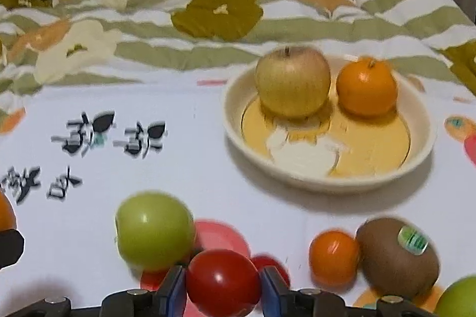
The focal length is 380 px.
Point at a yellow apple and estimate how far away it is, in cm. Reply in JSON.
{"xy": [292, 80], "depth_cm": 31.2}
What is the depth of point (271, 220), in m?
0.284
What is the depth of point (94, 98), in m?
0.426
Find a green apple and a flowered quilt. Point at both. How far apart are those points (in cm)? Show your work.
Green apple: at (154, 229), depth ≈ 23.5 cm
Flowered quilt: at (113, 27), depth ≈ 95.6 cm
Difference in the image plane ≈ 53.6 cm
Depth difference = 95.6 − 23.5 = 72.1 cm
Total distance = √(difference in the image plane² + depth difference²) = √(53.6² + 72.1²) = 89.8 cm
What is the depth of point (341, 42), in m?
0.778
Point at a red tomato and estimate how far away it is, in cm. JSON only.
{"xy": [223, 290], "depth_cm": 13.0}
